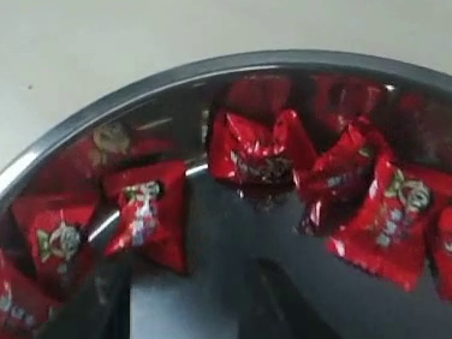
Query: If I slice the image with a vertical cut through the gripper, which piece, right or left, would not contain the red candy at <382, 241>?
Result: left
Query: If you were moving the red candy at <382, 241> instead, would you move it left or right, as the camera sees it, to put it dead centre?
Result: left
